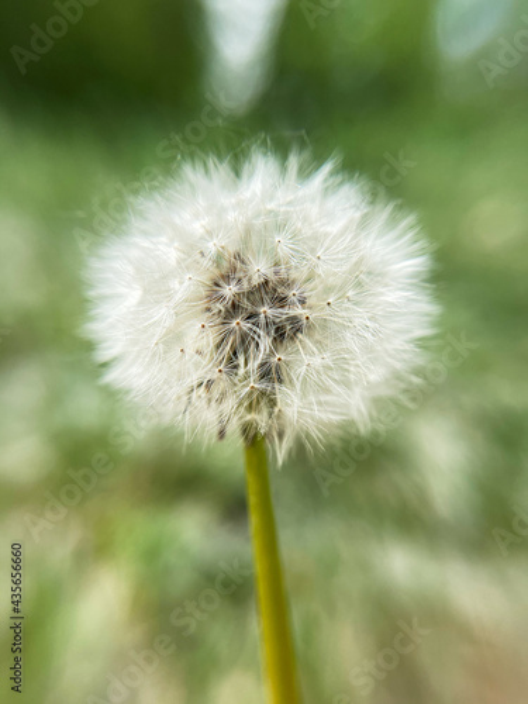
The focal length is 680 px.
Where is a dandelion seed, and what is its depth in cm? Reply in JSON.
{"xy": [262, 300], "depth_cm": 8.3}
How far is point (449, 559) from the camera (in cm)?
12.2
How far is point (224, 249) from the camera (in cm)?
8.5
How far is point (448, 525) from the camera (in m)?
0.124
